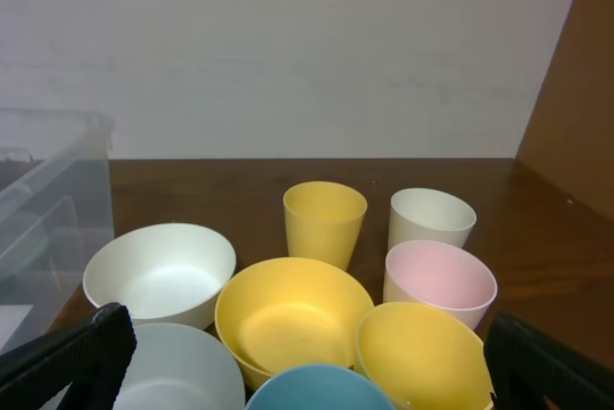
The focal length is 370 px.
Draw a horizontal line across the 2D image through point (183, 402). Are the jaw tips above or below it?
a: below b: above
b: above
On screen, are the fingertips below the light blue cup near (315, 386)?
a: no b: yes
a: no
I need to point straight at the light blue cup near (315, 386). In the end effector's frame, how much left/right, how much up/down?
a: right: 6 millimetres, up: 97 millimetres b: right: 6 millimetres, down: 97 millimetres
b: right: 6 millimetres, down: 97 millimetres
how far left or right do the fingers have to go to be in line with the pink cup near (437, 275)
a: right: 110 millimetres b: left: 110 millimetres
a: right: 110 millimetres
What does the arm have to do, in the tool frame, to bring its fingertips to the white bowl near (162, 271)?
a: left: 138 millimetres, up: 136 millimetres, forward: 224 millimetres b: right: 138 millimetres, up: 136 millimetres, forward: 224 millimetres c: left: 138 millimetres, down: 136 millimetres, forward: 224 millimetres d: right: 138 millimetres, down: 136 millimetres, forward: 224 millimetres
c: left: 138 millimetres, down: 136 millimetres, forward: 224 millimetres
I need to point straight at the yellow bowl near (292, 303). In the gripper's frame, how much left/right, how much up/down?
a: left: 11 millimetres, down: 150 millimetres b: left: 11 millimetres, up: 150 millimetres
a: left: 11 millimetres, down: 150 millimetres
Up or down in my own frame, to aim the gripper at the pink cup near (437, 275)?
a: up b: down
b: down
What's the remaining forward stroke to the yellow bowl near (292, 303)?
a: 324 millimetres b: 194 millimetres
b: 194 millimetres
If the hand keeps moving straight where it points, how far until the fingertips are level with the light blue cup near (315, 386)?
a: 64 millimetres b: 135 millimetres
a: 64 millimetres
